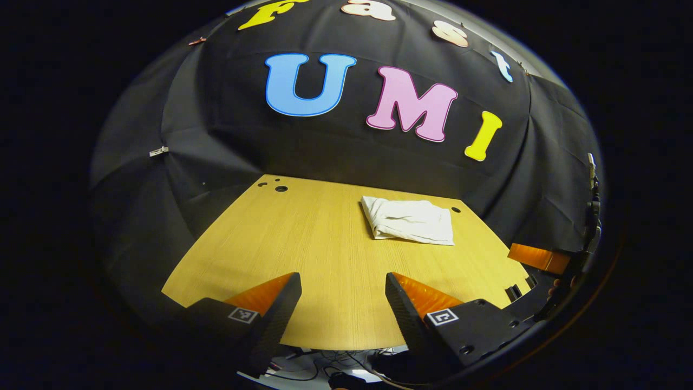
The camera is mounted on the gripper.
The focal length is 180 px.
### The spot at (276, 275) or the spot at (474, 255): which one is farther away from the camera?
spot at (474, 255)

### Does the spot at (218, 266) lie beyond 60 cm of the camera? (yes/no)
no

### How far is the spot at (305, 72) from me, looking through this camera, in cm? Number only.
43.8

### I'd like to know the distance between the spot at (218, 266) and the spot at (305, 72). [cm] Number only.
69.6

### Next: the spot at (365, 231) or the spot at (305, 184), which is closer to the camera?
spot at (365, 231)

### What's the depth to the spot at (488, 220), in cm? Number only.
84.4

